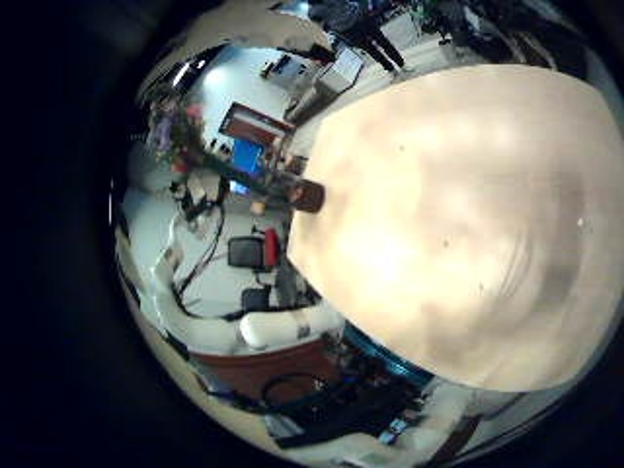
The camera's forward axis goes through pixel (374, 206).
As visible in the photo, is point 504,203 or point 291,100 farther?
point 291,100

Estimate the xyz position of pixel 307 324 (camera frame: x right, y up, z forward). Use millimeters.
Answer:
(-202, -355, 334)

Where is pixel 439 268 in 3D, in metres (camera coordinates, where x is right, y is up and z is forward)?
(0.119, -0.113, 0.242)

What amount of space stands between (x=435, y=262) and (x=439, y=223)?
73 millimetres

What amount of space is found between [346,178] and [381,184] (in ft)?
0.485

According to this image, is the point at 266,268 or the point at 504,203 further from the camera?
the point at 266,268

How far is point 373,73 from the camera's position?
73.94 inches

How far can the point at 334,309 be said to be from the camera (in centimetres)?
43.2

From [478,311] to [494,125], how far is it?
1.137ft

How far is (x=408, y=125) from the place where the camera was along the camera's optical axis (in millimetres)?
347

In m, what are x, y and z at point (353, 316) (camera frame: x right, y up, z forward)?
(-0.056, -0.300, 0.334)

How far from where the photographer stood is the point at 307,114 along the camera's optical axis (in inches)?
116.75

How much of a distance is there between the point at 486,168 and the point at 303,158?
2130 millimetres

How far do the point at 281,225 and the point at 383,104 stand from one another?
2747 mm

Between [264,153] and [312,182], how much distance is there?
1446 millimetres

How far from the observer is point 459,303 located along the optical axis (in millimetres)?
204

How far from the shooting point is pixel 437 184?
0.276 meters

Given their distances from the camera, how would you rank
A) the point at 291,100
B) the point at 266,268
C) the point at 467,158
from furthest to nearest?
the point at 291,100
the point at 266,268
the point at 467,158

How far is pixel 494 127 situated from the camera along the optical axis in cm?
21.4

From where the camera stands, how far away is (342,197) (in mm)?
454

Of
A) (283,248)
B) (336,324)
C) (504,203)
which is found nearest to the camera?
(504,203)

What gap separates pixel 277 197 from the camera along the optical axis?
40.6cm

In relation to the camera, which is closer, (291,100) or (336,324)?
(336,324)
